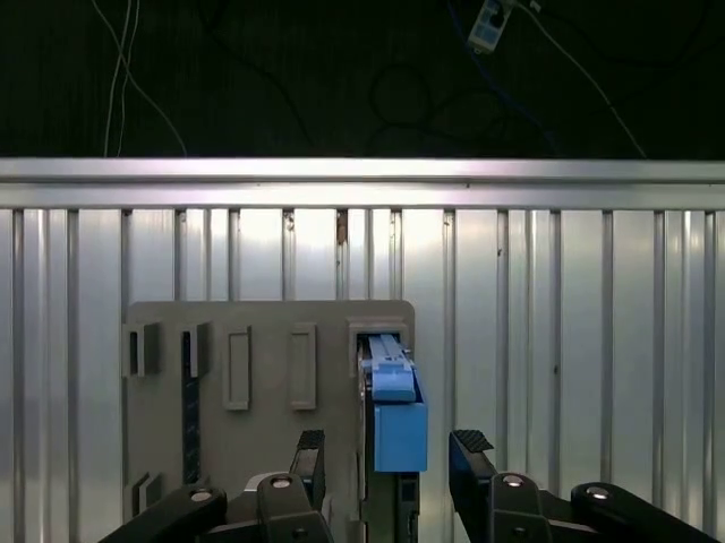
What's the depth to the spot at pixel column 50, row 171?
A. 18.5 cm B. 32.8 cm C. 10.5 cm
B
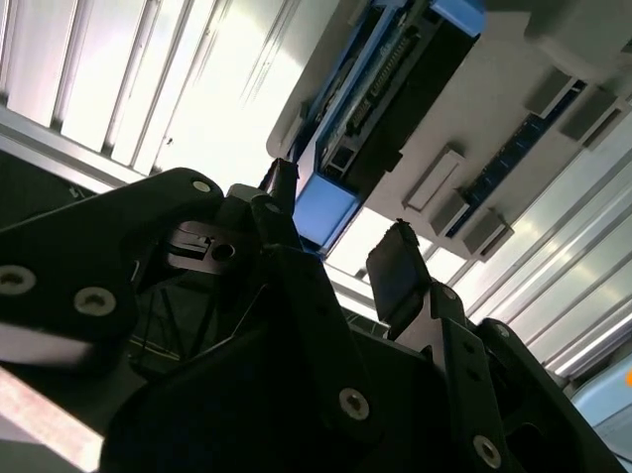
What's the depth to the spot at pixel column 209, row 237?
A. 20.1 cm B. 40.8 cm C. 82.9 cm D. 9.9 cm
D
